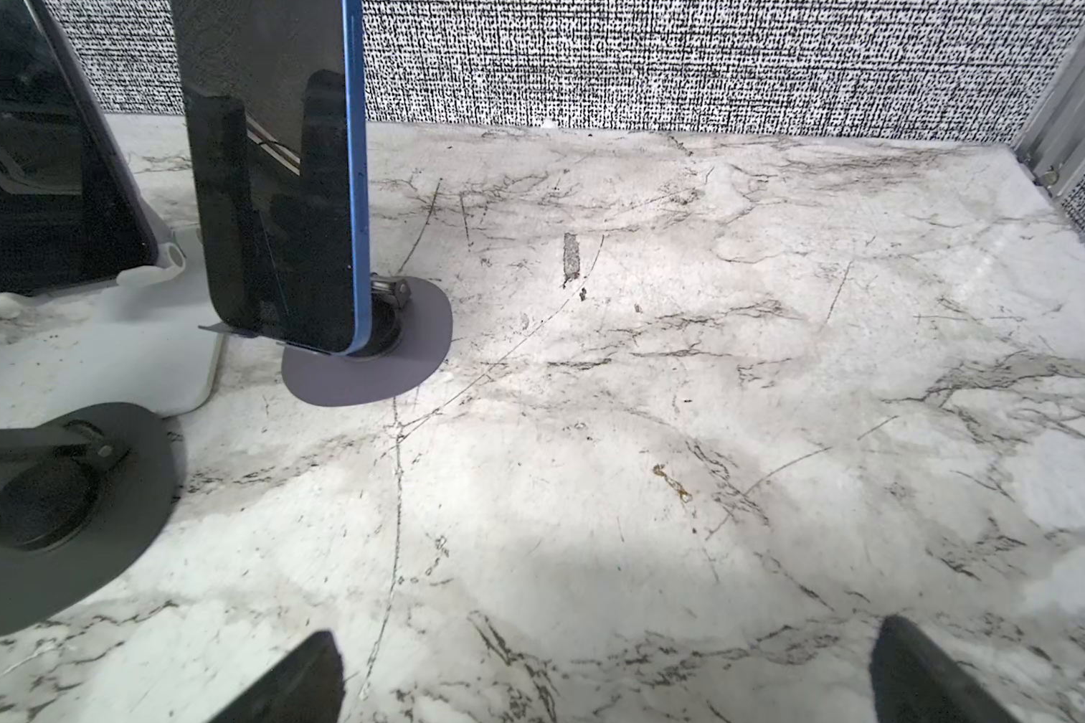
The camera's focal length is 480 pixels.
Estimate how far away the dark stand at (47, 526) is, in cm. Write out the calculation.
Physical size ≈ 6.1 cm
Opposite edges: (32, 428), (60, 610)
Size in the image = √((60 − 32)² + (610 − 428)²) = 184 px
Distance = focal length × physical size / size in the image = 480 × 6.1 / 184 = 15.9 cm
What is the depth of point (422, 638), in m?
0.160
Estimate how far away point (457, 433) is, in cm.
20.7
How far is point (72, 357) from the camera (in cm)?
24.0
